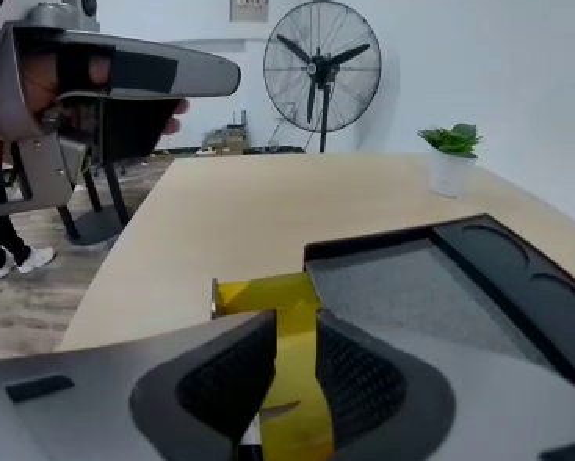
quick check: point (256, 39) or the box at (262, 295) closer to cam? The box at (262, 295).
